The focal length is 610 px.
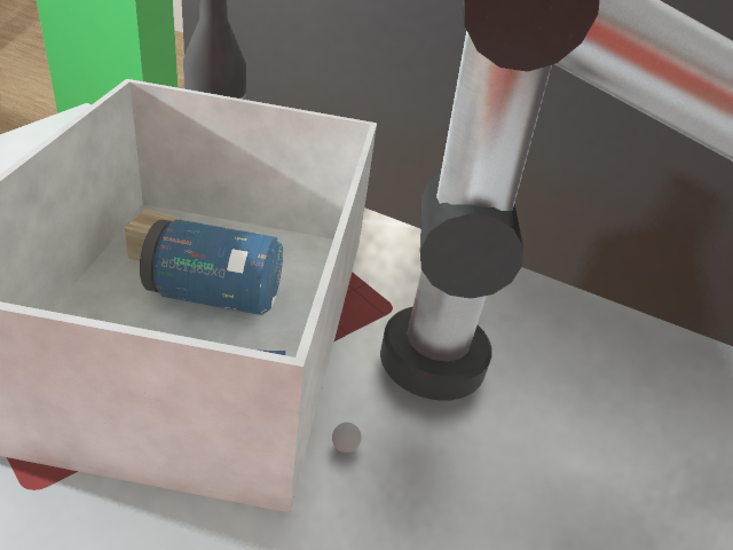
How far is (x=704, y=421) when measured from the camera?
638 millimetres

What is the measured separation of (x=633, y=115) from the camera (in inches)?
35.82

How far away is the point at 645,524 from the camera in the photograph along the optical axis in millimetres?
531

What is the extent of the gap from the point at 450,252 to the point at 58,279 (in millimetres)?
413

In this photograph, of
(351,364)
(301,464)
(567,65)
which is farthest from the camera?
(351,364)

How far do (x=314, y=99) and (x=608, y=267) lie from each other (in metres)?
0.610

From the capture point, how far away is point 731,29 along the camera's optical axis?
80.4cm

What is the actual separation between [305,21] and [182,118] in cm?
44.1

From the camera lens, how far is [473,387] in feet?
2.021

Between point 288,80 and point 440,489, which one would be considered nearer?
point 440,489

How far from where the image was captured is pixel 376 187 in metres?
1.184

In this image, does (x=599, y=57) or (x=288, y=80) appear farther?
(x=288, y=80)

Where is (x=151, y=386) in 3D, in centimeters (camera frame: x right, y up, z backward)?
(-14.9, -7.8, -42.6)

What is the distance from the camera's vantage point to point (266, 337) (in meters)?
0.648

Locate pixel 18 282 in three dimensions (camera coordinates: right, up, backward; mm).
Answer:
(-324, -7, -571)

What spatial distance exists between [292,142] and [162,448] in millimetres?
401

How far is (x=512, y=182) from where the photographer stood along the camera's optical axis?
19.50 inches
